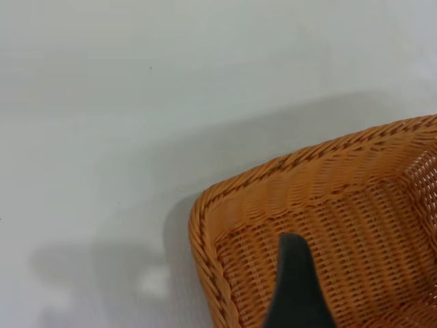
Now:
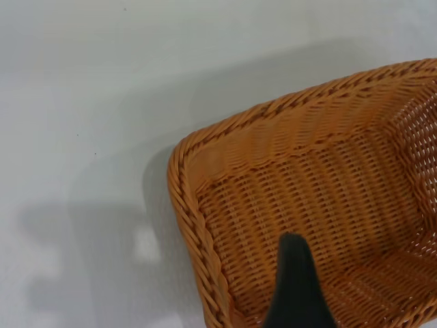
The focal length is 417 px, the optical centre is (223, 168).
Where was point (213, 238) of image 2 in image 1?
[231, 288]
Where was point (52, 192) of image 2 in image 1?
[76, 240]
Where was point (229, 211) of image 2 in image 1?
[246, 260]
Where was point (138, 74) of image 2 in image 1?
[161, 127]
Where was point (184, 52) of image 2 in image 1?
[205, 107]
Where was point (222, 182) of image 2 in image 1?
[240, 231]
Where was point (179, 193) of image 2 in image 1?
[200, 243]
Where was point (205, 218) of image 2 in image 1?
[223, 267]
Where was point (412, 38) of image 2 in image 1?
[423, 92]
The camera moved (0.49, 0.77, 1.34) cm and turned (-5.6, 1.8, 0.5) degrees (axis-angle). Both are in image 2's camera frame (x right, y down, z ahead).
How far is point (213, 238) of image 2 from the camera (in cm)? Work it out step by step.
Match in image 1: (231, 288)
Lens distortion: small
Corrected for the turn = (231, 288) rotated by (5.6, -1.8, -0.5) degrees = (219, 245)
Shift in y = 245 - 238 = 7 px, too small to triangulate
Estimated depth ~ 37.5 cm
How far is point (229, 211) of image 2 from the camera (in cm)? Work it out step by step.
Match in image 1: (246, 260)
Lens distortion: small
Corrected for the turn = (246, 260) rotated by (5.6, -1.8, -0.5) degrees = (233, 218)
Shift in y = 218 - 211 = 7 px, too small to triangulate
Estimated depth ~ 38.5 cm
